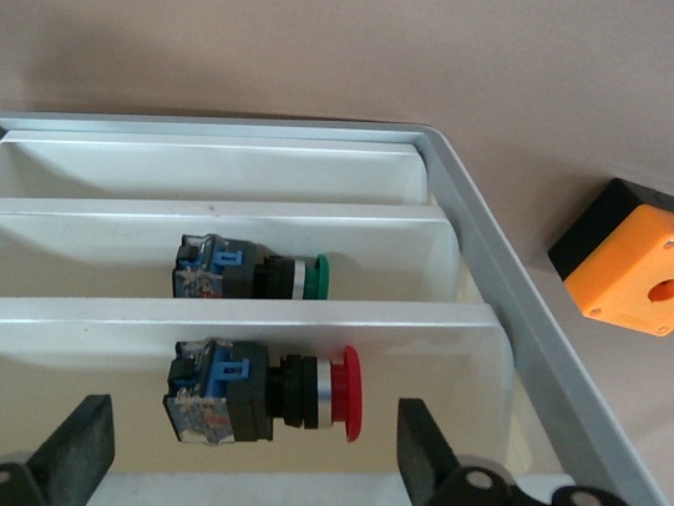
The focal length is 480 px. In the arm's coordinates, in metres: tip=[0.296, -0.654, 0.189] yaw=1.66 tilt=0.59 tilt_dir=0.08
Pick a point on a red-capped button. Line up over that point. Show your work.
Red-capped button: at (264, 390)
Spot straight below the gripper: (260, 335)
Gap right in the picture ≈ 0.002 m
Gap up in the picture ≈ -0.011 m
Picture right, in the arm's axes = (cos(yaw), sin(yaw)) = (cos(1.66), sin(1.66)) = (-0.089, 0.996)
Picture up, in the arm's axes = (-sin(yaw), cos(yaw)) = (-0.996, -0.089)
Move = gap right · picture right + gap up · picture up = 0.002 · (-0.089, 0.996) + (-0.011) · (-0.996, -0.089) = (0.011, 0.003) m
New position = tip + move = (0.296, -0.654) + (0.011, 0.003) = (0.307, -0.651) m
Length of the move = √(0.011² + 0.003²) = 0.011 m
Already lined up (within 0.02 m)? 0.011 < 0.02, so yes
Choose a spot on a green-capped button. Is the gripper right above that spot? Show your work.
Green-capped button: at (253, 277)
Spot straight below the gripper: (260, 335)
Gap right in the picture ≈ -0.005 m
Gap up in the picture ≈ -0.011 m (measured parallel to the ground, though from here the point appears above the landing spot)
Picture right, in the arm's axes = (cos(yaw), sin(yaw)) = (cos(1.66), sin(1.66)) = (-0.089, 0.996)
Picture up, in the arm's axes = (-sin(yaw), cos(yaw)) = (-0.996, -0.089)
Move = gap right · picture right + gap up · picture up = -0.005 · (-0.089, 0.996) + (-0.011) · (-0.996, -0.089) = (0.011, -0.004) m
New position = tip + move = (0.296, -0.654) + (0.011, -0.004) = (0.307, -0.658) m
Length of the move = √(0.011² + (-0.004)²) = 0.012 m
Lined up (within 0.02 m)? 0.012 < 0.02, so yes
